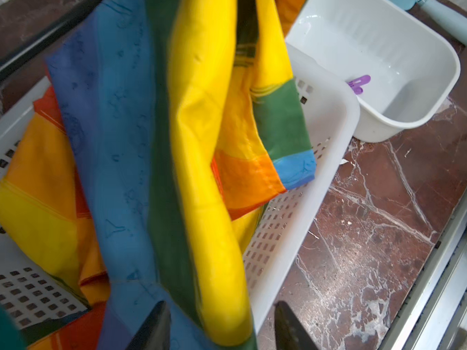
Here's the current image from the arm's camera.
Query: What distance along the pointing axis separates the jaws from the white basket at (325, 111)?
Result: 189 millimeters
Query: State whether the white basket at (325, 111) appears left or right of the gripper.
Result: right
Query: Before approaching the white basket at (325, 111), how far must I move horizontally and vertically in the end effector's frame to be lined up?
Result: right: 106 millimeters; up: 39 millimeters
